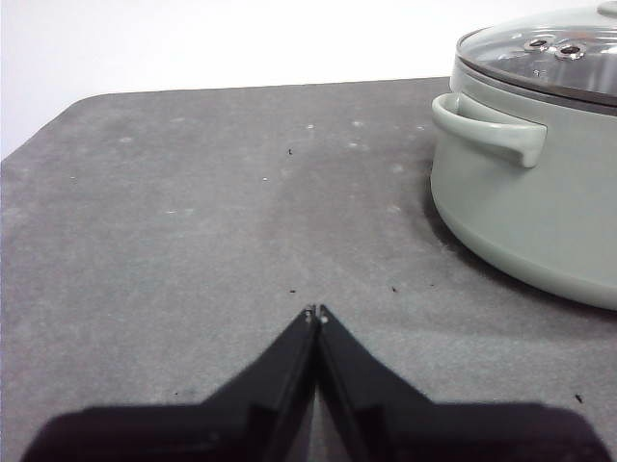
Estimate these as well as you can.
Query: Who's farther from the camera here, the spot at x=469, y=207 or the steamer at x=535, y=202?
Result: the spot at x=469, y=207
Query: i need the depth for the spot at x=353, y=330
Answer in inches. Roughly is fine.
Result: 11 inches
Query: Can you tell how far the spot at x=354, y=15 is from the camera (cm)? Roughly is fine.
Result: 71 centimeters
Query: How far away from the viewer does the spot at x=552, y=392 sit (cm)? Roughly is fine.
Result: 24 centimeters
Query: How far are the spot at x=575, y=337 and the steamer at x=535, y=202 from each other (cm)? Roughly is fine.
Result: 9 centimeters
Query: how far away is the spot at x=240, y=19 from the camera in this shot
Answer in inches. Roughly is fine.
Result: 27 inches
